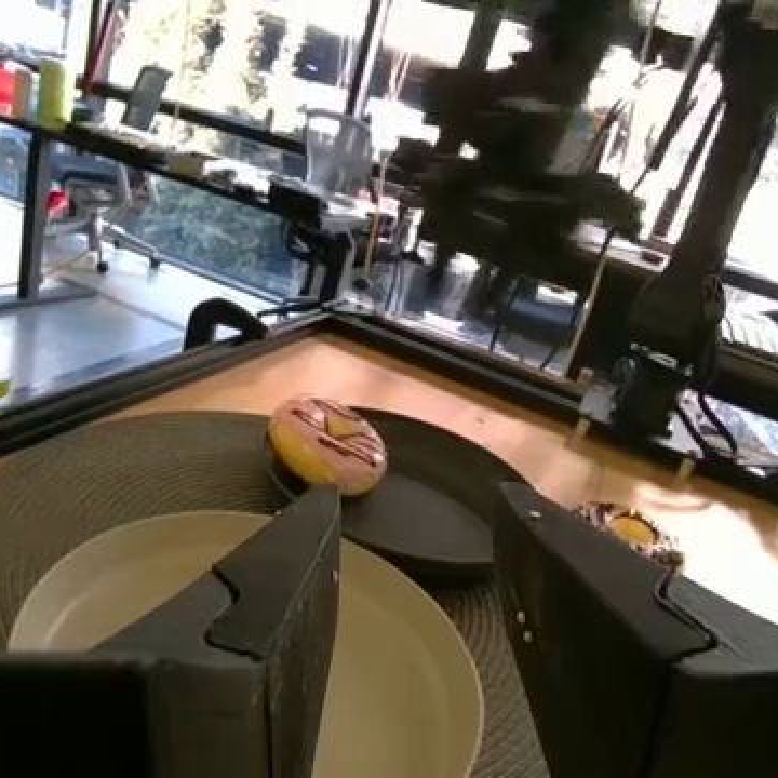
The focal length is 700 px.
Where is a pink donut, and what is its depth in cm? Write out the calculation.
Pixel: (325, 441)
Opposite edges: (269, 424), (387, 466)
Apparent span = sqrt((387 - 269)^2 + (466 - 424)^2) = 125 px
Actual span ≈ 8.2 cm
Depth = focal length * actual span / apparent span = 700 * 8.2 / 125 = 45.9 cm
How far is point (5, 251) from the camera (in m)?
3.525
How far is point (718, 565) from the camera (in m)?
0.540
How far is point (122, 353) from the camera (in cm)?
296.9
